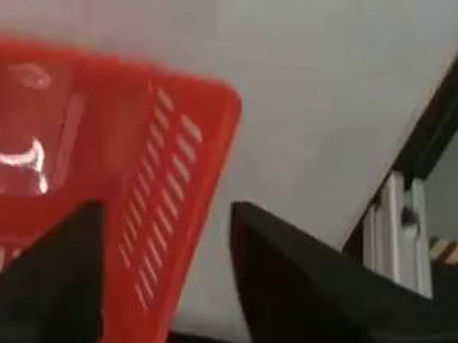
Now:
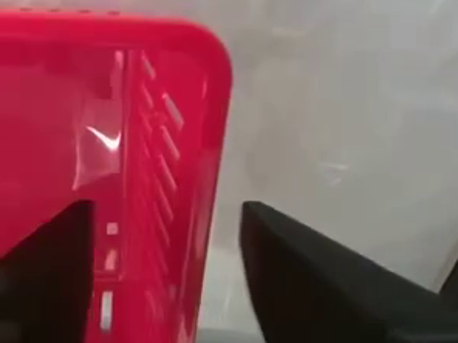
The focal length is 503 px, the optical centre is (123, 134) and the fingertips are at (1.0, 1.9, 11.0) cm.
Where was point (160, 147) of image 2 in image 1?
[170, 156]
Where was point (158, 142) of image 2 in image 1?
[169, 152]
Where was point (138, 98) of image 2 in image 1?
[151, 118]
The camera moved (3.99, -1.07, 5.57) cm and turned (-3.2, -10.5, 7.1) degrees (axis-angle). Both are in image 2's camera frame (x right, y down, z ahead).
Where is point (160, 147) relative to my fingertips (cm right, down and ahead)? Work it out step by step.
Match in image 1: (170, 156)
Lens distortion: small
Without the rotation = (170, 156) rotated by (3.2, 10.5, -7.1) degrees = (266, 116)
Parallax in x = 266 - 160 = 106 px
Pixels from centre = 266 - 123 = 143 px
Depth = (focal length * move right - pixels from centre * move ahead) / parallax = (503 * 3.99 - 143 * 5.57) / 106 = (2006.97 - 796.51) / 106 = 1210.46 / 106 = 11.4 cm
Right of the camera = (x - centre x) * depth / focal length = (160 - 123) * 11.4 / 503 = 0.8 cm
Down from the camera = (y - centre y) * depth / focal length = (147 - 134) * 11.4 / 503 = 0.3 cm
From the fingertips = (right, down, depth) - fingertips = (0.8, 0.3, 11.4) - (1.0, 1.9, 11.0) = (-0.2, -1.6, 0.4) cm
Is that point where the fingertips would close? maybe
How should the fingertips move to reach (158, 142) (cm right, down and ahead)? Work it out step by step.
Match in image 1: (169, 152)
Lens distortion: small
Without the rotation = (169, 152) rotated by (3.2, 10.5, -7.1) degrees = (265, 112)
Parallax in x = 265 - 158 = 107 px
Pixels from centre = 265 - 123 = 142 px
Depth = (focal length * move right - pixels from centre * move ahead) / parallax = (503 * 3.99 - 142 * 5.57) / 107 = (2006.97 - 790.94) / 107 = 1216.03 / 107 = 11.4 cm
Right of the camera = (x - centre x) * depth / focal length = (158 - 123) * 11.4 / 503 = 0.8 cm
Down from the camera = (y - centre y) * depth / focal length = (142 - 134) * 11.4 / 503 = 0.2 cm
From the fingertips = (right, down, depth) - fingertips = (0.8, 0.2, 11.4) - (1.0, 1.9, 11.0) = (-0.2, -1.7, 0.4) cm
Is that point where the fingertips would close? maybe
